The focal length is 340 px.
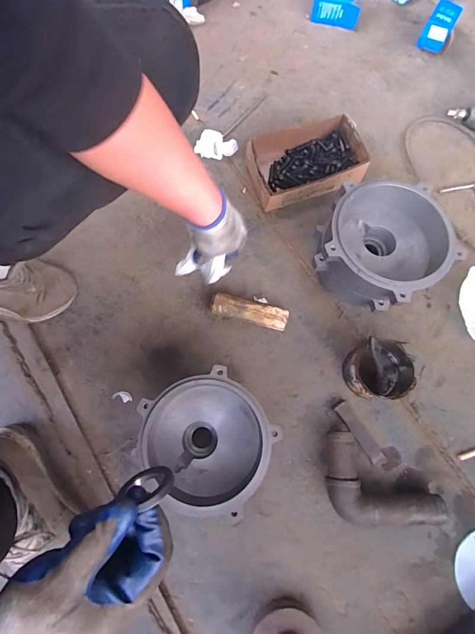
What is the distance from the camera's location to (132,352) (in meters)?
0.647

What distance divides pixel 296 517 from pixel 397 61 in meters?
1.096

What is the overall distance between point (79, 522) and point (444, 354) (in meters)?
0.669

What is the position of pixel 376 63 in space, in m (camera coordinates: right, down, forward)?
(0.360, -0.653, 0.867)

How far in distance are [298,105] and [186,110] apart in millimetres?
515

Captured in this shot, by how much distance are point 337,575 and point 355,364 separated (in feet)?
1.142

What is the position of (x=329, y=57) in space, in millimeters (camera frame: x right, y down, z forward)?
(234, -665, 861)

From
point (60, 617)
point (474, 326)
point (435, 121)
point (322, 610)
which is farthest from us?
point (435, 121)

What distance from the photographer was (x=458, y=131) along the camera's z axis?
80.9 cm

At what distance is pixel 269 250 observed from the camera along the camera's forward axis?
70.7 centimetres

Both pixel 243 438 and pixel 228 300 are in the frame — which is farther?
pixel 228 300

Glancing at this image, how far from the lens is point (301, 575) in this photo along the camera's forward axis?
549mm

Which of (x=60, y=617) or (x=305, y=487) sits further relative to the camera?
(x=305, y=487)

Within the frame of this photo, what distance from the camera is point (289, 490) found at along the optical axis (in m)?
0.590

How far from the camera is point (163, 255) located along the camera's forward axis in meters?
0.698

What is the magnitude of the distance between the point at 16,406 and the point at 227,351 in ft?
1.281

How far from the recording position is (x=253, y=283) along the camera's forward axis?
684 mm

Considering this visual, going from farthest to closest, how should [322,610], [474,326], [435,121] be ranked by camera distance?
[435,121] > [474,326] > [322,610]

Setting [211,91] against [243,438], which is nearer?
[243,438]

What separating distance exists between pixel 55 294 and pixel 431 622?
0.845m

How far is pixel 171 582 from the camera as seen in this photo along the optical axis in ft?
1.803

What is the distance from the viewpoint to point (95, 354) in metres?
0.644

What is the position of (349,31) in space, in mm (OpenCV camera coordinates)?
(293, -749, 881)
